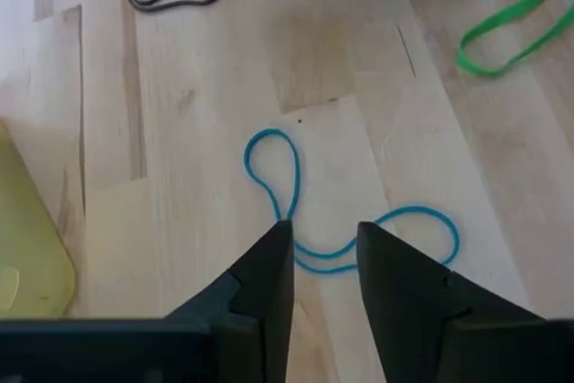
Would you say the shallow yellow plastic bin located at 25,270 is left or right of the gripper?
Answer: Left
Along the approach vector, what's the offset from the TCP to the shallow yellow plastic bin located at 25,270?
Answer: 61 millimeters
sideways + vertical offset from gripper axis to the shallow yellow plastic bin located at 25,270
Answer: Left: 138 millimeters / down: 53 millimeters
